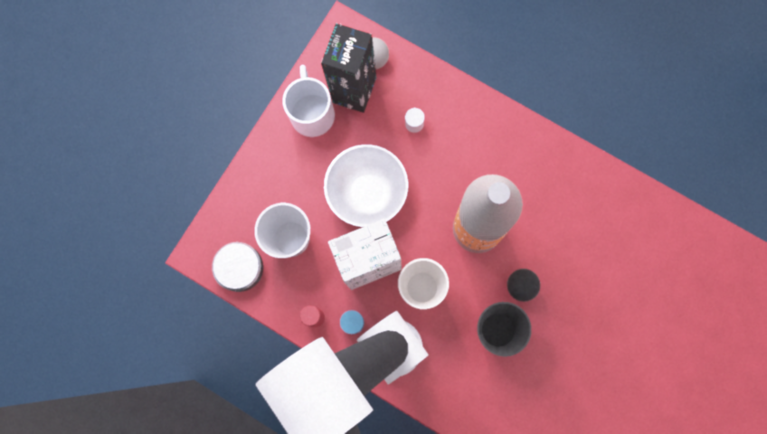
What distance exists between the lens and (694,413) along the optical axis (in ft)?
4.22

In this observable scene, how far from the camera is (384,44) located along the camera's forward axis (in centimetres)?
136.7

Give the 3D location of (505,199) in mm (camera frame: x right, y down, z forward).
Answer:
(166, -24, 1042)

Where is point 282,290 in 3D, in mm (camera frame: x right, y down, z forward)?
(-177, 130, 1341)

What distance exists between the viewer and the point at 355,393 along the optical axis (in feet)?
2.20

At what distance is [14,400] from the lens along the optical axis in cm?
209.7

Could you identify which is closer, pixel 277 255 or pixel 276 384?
pixel 276 384

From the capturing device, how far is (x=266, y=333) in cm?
211.0

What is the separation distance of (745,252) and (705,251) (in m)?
0.07

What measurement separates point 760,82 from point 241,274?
1668 mm

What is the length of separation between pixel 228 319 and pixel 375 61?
40.70 inches

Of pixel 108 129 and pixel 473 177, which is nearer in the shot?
pixel 473 177

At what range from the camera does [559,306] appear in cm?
132.3

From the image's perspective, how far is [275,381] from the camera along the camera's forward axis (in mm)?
657

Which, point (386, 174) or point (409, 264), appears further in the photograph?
point (386, 174)

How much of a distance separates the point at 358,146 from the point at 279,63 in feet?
3.31

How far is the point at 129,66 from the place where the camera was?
7.400 ft

